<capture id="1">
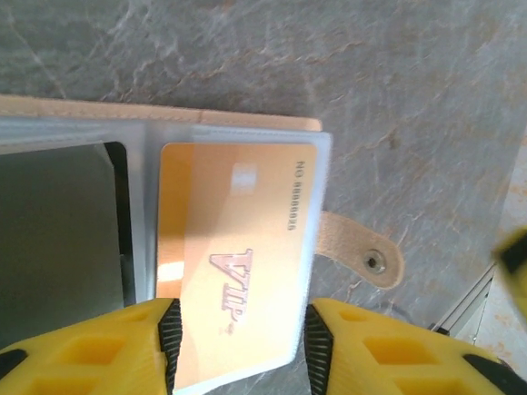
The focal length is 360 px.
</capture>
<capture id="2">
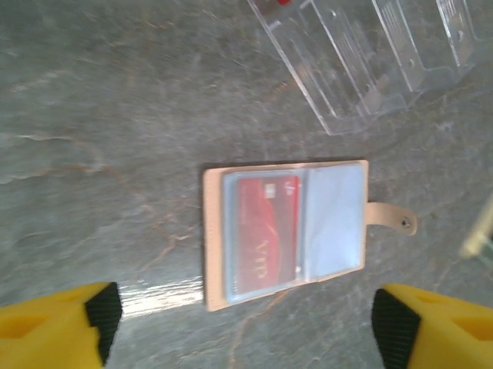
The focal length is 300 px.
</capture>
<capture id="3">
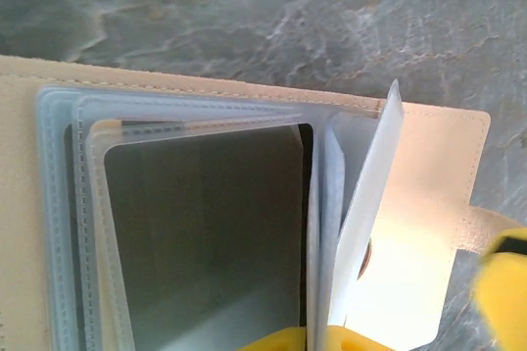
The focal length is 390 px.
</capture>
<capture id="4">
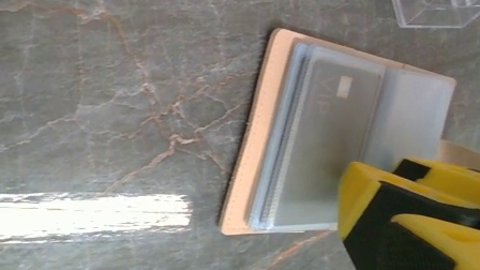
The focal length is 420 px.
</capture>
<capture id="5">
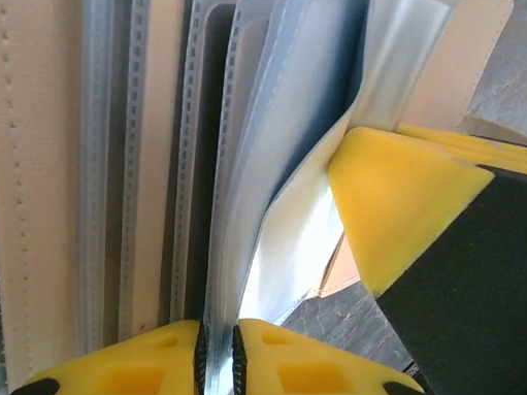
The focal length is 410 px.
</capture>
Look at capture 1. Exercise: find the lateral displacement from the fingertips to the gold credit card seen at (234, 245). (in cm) left 0.3
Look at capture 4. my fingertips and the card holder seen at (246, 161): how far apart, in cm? 11.7
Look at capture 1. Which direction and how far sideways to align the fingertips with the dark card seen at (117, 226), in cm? left 3.6
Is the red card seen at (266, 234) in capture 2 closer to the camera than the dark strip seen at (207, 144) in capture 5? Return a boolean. false
